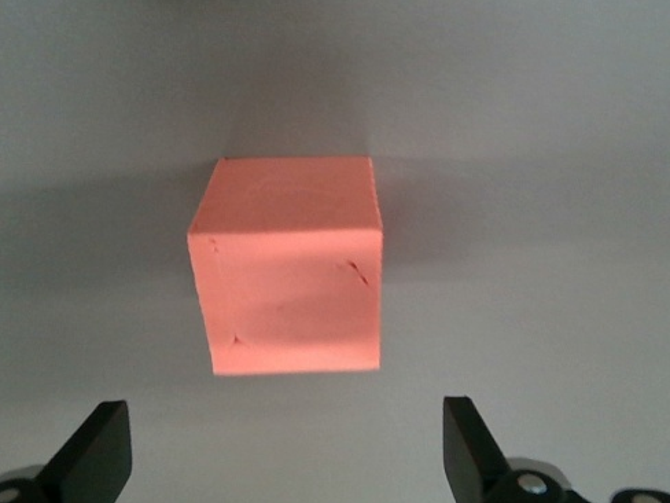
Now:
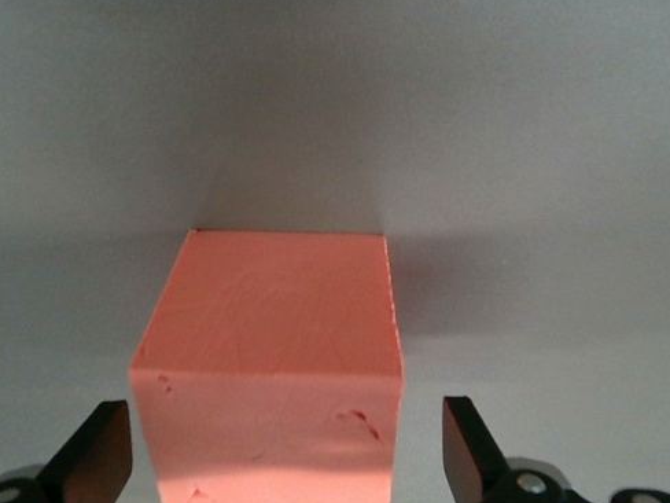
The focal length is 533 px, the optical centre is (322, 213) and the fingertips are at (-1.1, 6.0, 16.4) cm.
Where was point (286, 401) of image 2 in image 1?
[299, 255]
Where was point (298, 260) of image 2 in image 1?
[304, 173]
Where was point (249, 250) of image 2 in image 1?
[266, 168]
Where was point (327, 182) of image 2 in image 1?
[323, 116]
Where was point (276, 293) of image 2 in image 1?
[289, 191]
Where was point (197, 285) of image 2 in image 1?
[230, 189]
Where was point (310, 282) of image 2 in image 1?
[314, 185]
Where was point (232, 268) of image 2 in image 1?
[255, 179]
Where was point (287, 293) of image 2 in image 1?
[297, 191]
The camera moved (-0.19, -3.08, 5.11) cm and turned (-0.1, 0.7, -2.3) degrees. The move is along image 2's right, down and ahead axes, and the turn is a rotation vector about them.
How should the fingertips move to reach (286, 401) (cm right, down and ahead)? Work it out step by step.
Same point in image 1: (299, 255)
Lens distortion: small
With the camera's turn undone = (299, 255) rotated by (0.1, -0.7, 2.3) degrees = (291, 253)
Parallax in y = 253 - 401 = -148 px
Pixels from centre = 253 - 213 = 40 px
Depth = (focal length · move down - pixels from centre · move ahead) / parallax = (533 · (-3.08) - 40 · 5.11) / (-148) = (-1641.64 - 204.4) / (-148) = -1846.04 / (-148) = 12.5 cm
Right of the camera = (x - centre x) · depth / focal length = (286 - 322) · 12.5 / 533 = -0.8 cm
Down from the camera = (y - centre y) · depth / focal length = (401 - 213) · 12.5 / 533 = 4.4 cm
From the fingertips = (right, down, depth) - fingertips = (-0.8, 4.4, 12.5) - (-1.1, 6.0, 16.4) = (0.3, -1.6, -3.9) cm
Between the fingers? no
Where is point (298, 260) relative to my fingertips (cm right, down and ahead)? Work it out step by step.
Same point in image 1: (304, 173)
Lens distortion: small
With the camera's turn undone = (304, 173) rotated by (0.1, -0.7, 2.3) degrees = (299, 171)
Parallax in y = 171 - 260 = -89 px
Pixels from centre = 171 - 213 = -42 px
Depth = (focal length · move down - pixels from centre · move ahead) / parallax = (533 · (-3.08) - (-42) · 5.11) / (-89) = (-1641.64 - (-214.62)) / (-89) = -1427.02 / (-89) = 16.0 cm
Right of the camera = (x - centre x) · depth / focal length = (298 - 322) · 16.0 / 533 = -0.7 cm
Down from the camera = (y - centre y) · depth / focal length = (260 - 213) · 16.0 / 533 = 1.4 cm
From the fingertips = (right, down, depth) - fingertips = (-0.7, 1.4, 16.0) - (-1.1, 6.0, 16.4) = (0.4, -4.6, -0.4) cm
Between the fingers? no
